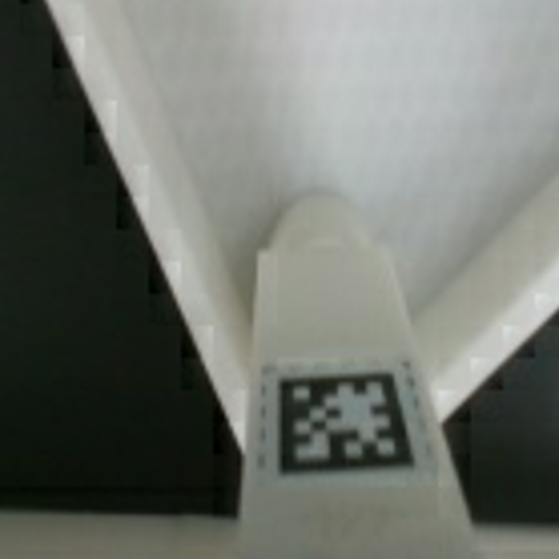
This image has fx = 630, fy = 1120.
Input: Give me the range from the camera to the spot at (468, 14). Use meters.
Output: 0.165 m
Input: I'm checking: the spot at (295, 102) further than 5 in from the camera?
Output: yes
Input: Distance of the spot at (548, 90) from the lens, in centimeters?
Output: 16.9 cm
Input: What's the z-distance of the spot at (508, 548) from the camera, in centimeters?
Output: 18.4 cm
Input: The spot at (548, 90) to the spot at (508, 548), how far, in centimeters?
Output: 7.5 cm
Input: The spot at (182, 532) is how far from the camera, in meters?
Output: 0.189 m
